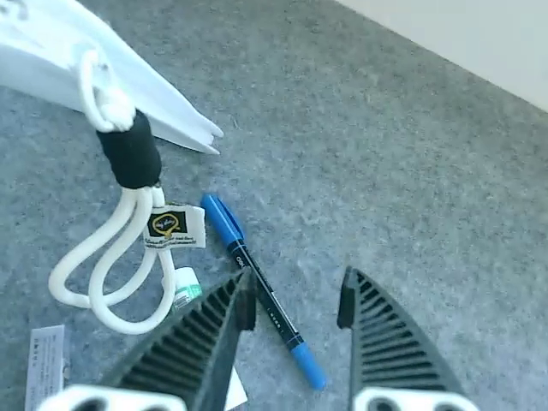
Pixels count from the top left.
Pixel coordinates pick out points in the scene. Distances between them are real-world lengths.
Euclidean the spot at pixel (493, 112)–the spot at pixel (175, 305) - 34.9 cm.
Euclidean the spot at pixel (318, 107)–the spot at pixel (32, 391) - 28.2 cm.
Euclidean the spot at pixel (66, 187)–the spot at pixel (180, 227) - 13.0 cm.
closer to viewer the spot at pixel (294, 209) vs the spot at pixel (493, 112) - The spot at pixel (294, 209).
